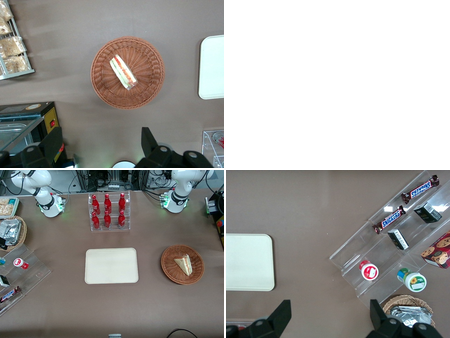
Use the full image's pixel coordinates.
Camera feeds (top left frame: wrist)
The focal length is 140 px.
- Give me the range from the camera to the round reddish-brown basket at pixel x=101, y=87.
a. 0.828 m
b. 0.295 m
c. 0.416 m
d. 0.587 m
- d
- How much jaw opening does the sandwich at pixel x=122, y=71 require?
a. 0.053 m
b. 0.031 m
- a
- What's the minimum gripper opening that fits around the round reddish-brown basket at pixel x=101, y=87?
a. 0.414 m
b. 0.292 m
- b
